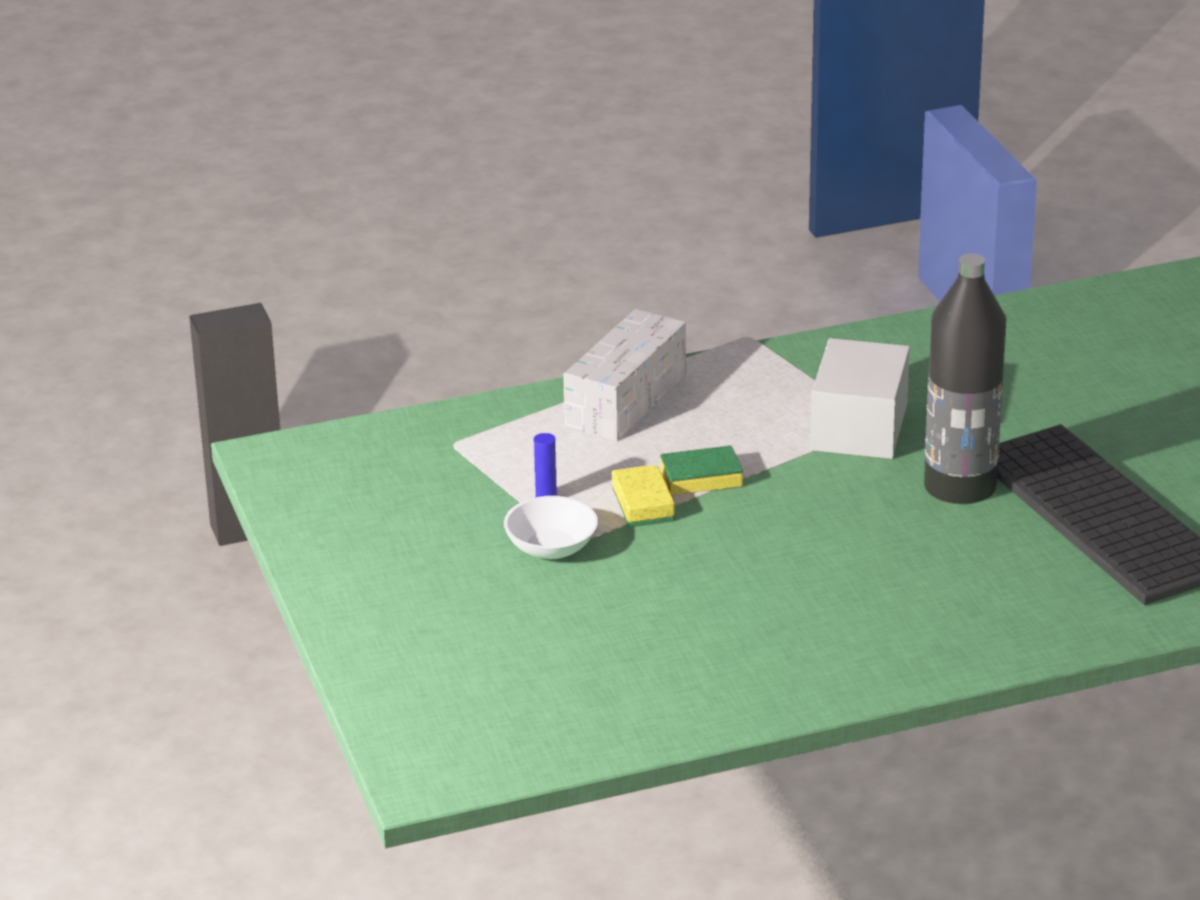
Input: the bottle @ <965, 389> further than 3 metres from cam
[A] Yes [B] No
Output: [A]
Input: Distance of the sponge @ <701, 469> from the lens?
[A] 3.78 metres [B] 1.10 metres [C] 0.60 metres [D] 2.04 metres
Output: [A]
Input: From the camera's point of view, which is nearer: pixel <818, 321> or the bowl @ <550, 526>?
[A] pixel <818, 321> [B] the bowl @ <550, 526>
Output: [B]
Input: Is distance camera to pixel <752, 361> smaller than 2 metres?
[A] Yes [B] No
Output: [B]
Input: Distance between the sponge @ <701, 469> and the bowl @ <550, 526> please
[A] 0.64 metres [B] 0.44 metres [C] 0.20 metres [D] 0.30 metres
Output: [C]
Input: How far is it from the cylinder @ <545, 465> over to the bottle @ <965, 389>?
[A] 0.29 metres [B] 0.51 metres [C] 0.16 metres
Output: [B]
